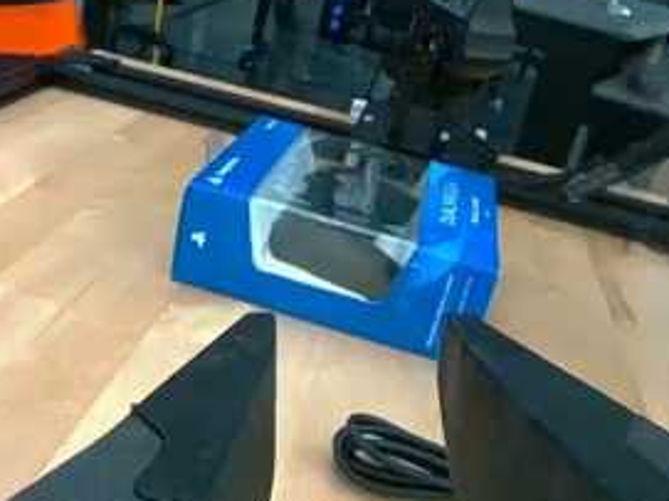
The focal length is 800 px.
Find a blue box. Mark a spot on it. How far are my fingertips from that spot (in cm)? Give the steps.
Where the fingertips would meet: pixel (352, 359), depth ≈ 11.0 cm
Blue box: pixel (334, 228), depth ≈ 45.8 cm
Ahead = object depth - fingertip depth = 45.8 - 11.0 = 34.8 cm
Right of the fingertips ≈ 2.2 cm
Down from the fingertips ≈ -1.4 cm
Straight-line distance = √(ahead² + right² + down²) = √(34.8² + 2.2² + (-1.4)²) = 34.9 cm
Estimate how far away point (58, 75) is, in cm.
80.8
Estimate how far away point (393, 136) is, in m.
0.723
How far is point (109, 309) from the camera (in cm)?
44.2
